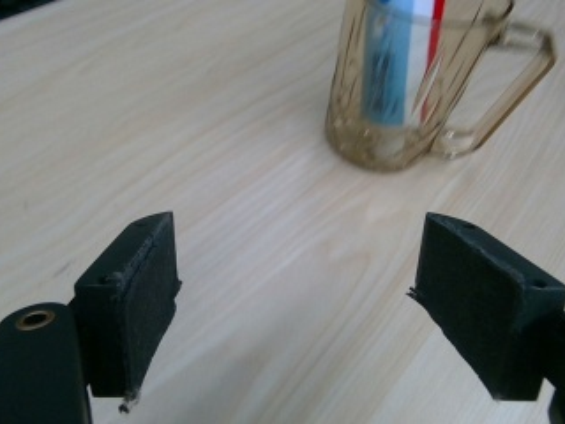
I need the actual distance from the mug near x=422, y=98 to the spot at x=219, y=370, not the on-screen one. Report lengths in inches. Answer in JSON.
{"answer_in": 6.9}
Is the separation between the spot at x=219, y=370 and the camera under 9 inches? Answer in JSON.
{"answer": true}
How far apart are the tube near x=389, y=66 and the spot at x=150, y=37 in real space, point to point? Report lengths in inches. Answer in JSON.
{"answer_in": 8.7}
